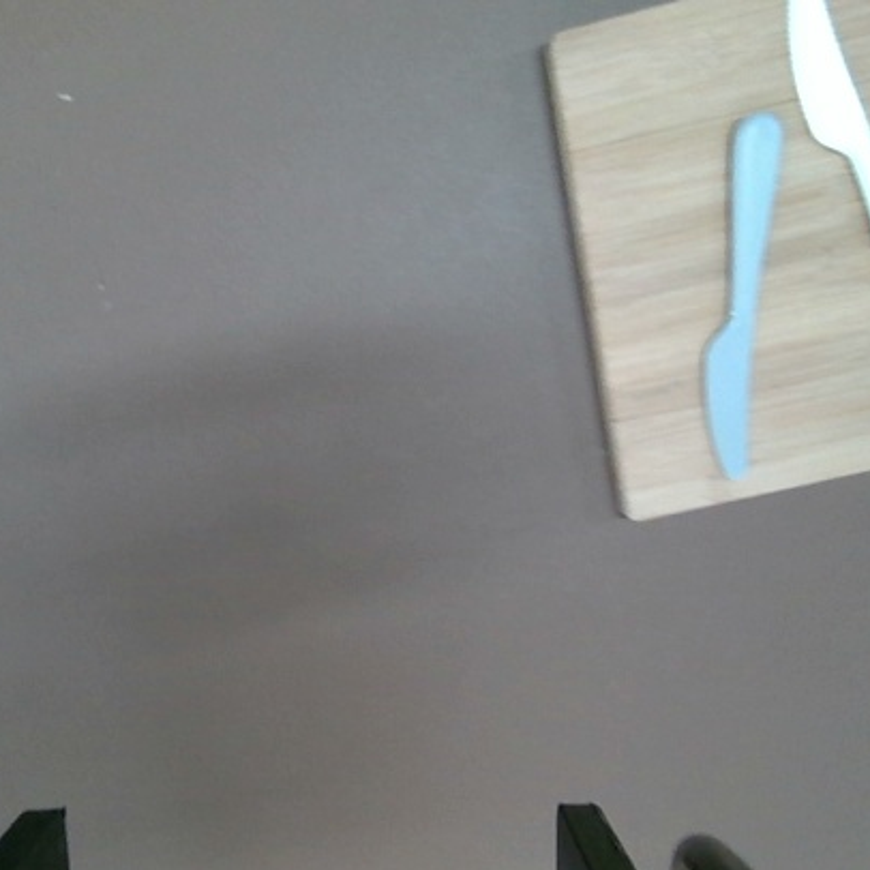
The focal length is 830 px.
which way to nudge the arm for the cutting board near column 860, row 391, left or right Right
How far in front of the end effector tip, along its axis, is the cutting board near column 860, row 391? 268 mm
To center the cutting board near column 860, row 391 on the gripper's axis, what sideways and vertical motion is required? Right: 266 mm and up: 94 mm
